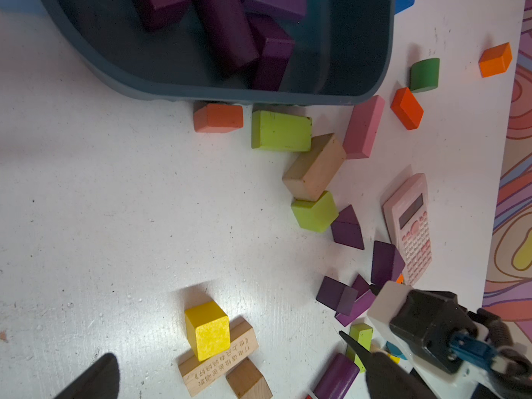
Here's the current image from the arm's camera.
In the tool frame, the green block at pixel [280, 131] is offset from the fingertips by 3.4 cm to the right, 5.4 cm up and 17.6 cm forward.
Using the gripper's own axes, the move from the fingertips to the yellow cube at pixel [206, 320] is 2.9 cm to the left, 7.1 cm down and 9.0 cm forward.
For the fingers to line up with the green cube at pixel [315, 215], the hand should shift 7.1 cm to the right.
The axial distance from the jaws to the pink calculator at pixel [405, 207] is 25.1 cm.
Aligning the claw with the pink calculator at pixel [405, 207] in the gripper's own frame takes 21.7 cm to the right and 4.8 cm down.
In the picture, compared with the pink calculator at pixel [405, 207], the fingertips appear lower.
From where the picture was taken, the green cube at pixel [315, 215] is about 24.6 cm away.
